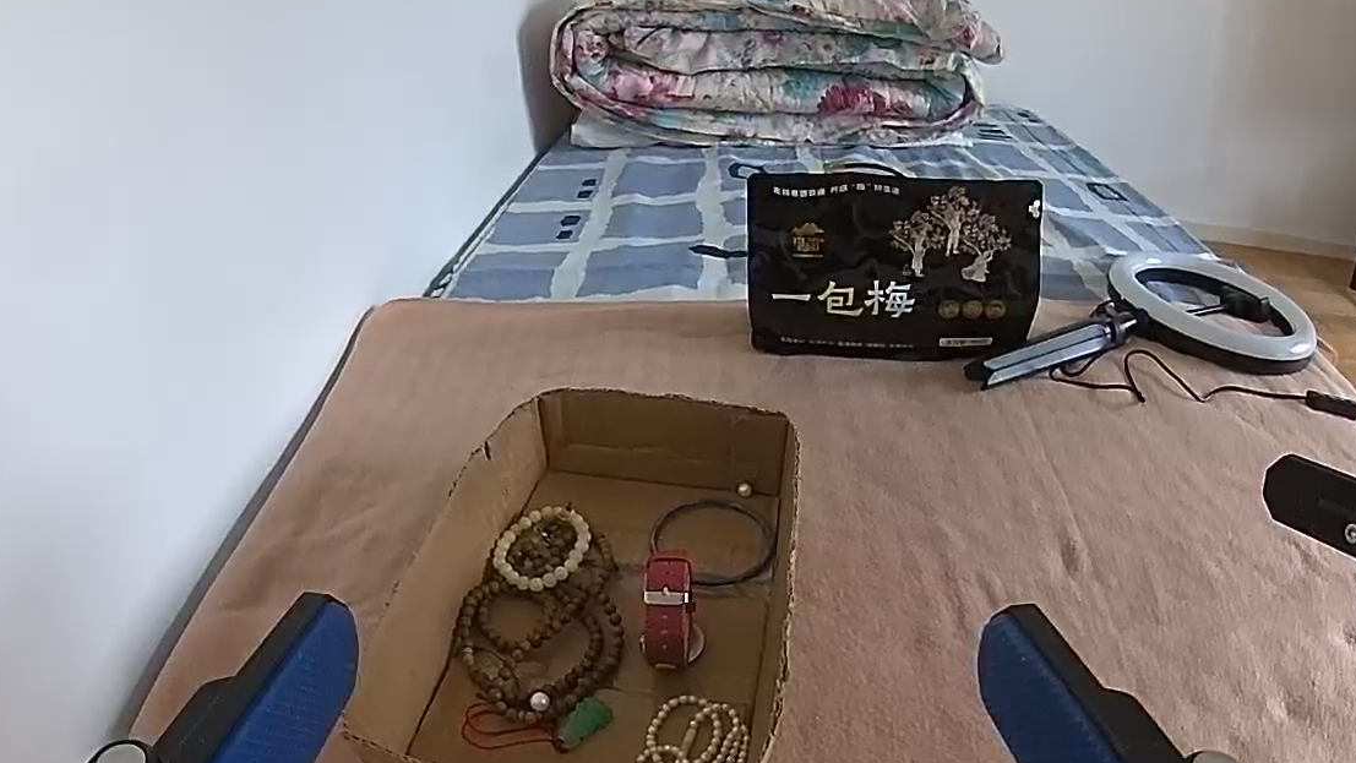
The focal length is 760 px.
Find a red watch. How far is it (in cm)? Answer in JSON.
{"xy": [668, 571], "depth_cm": 34.1}
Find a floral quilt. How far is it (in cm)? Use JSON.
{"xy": [763, 45], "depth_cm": 112.2}
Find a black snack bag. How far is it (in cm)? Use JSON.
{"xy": [858, 261], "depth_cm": 56.6}
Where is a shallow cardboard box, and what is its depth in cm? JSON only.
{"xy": [613, 454], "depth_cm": 47.9}
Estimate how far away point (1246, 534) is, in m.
0.393
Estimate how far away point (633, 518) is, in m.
0.450
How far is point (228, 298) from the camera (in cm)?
46.3
